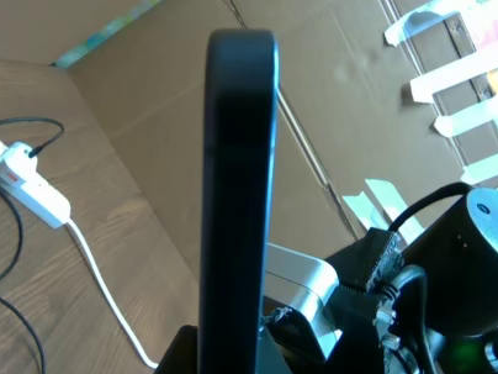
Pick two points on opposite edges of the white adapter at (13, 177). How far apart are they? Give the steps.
Physical size ≈ 6.3 cm
Endpoints: (5, 189), (30, 157)
Size in the image = √((30 − 5)² + (189 − 157)²) = 41 px
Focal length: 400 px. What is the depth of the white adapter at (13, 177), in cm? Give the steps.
Distance = focal length × physical size / size in the image = 400 × 6.3 / 41 = 61.5 cm
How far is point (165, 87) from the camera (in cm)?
101.3
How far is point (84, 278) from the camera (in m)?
0.688
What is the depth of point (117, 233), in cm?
86.1
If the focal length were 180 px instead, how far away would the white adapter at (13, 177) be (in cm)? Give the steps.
Distance = focal length × physical size / size in the image = 180 × 6.3 / 41 = 27.7 cm
